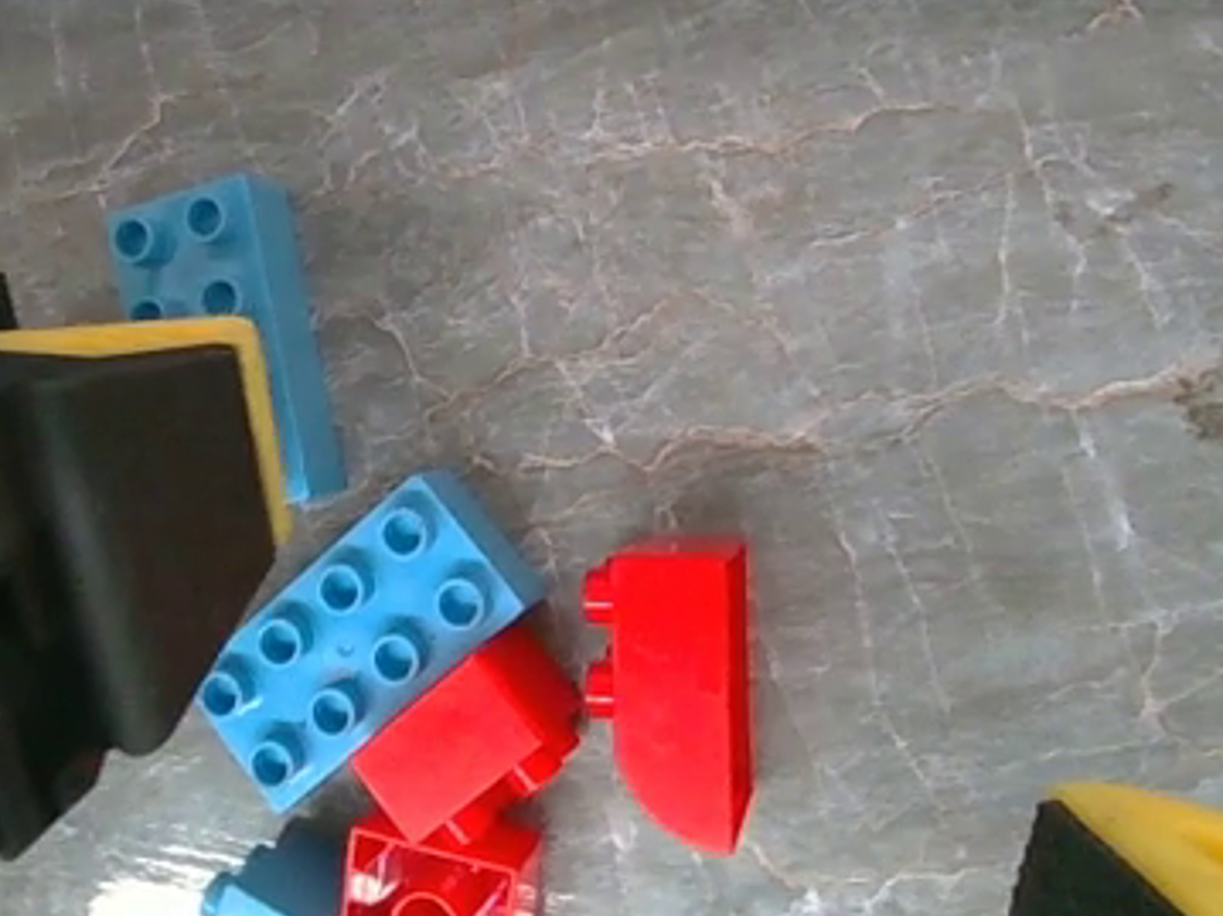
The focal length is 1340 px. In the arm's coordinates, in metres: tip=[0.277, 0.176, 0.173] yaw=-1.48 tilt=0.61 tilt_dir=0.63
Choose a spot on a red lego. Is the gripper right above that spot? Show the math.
Red lego: pixel (676, 686)
Going straight down, the gripper lands at: (720, 605)
Gap right in the image ≈ -0.007 m
Gap up in the image ≈ -0.013 m
Image right, in the arm's axes = (cos(yaw), sin(yaw)) = (cos(-1.48), sin(-1.48)) = (0.091, -0.996)
Image up, in the arm's axes = (-sin(yaw), cos(yaw)) = (0.996, 0.091)
Move = gap right × image right + gap up × image up = -0.007 × (0.091, -0.996) + (-0.013) × (0.996, 0.091) = (-0.014, 0.006) m
Goal = tip + move = (0.277, 0.176) + (-0.014, 0.006) = (0.263, 0.182) m
Length of the move = √((-0.014)² + 0.006²) = 0.015 m
Lined up (within 0.02 m)? 0.015 < 0.02, so yes
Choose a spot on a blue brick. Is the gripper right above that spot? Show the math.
Blue brick: pixel (424, 577)
Going straight down, the gripper lands at: (720, 605)
Gap right in the image ≈ -0.055 m
Gap up in the image ≈ 0.002 m
Image right, in the arm's axes = (cos(yaw), sin(yaw)) = (cos(-1.48), sin(-1.48)) = (0.091, -0.996)
Image up, in the arm's axes = (-sin(yaw), cos(yaw)) = (0.996, 0.091)
Move = gap right × image right + gap up × image up = -0.055 × (0.091, -0.996) + 0.002 × (0.996, 0.091) = (-0.003, 0.055) m
Goal = tip + move = (0.277, 0.176) + (-0.003, 0.055) = (0.274, 0.231) m
Length of the move = √((-0.003)² + 0.055²) = 0.055 m
Lined up (within 0.02 m)? 0.055 ≥ 0.02, so no
